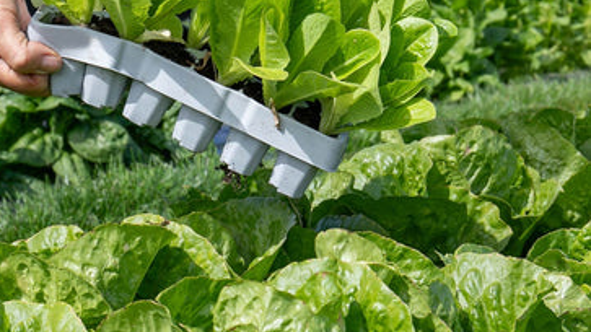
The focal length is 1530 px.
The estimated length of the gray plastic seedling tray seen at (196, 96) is 22 cm.
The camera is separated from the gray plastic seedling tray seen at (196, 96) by 100 cm.
